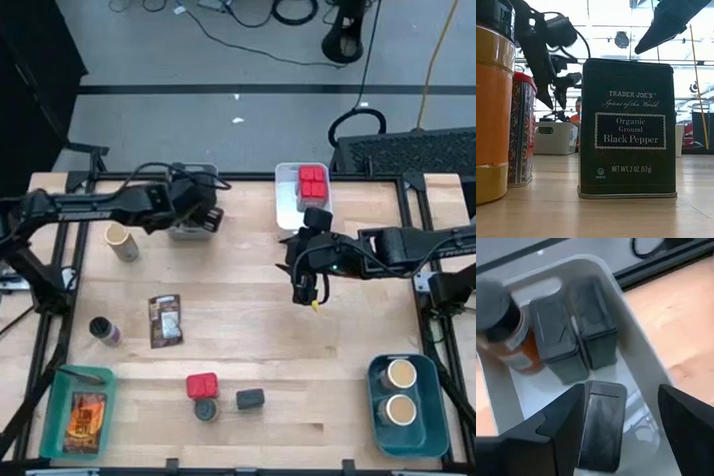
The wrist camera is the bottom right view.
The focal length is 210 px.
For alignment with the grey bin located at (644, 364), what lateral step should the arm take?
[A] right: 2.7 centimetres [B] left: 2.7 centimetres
A
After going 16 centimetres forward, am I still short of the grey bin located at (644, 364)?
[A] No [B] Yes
A
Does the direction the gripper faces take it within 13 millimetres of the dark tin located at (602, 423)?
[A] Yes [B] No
B
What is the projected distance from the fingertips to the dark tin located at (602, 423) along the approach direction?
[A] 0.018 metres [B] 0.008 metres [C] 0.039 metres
A
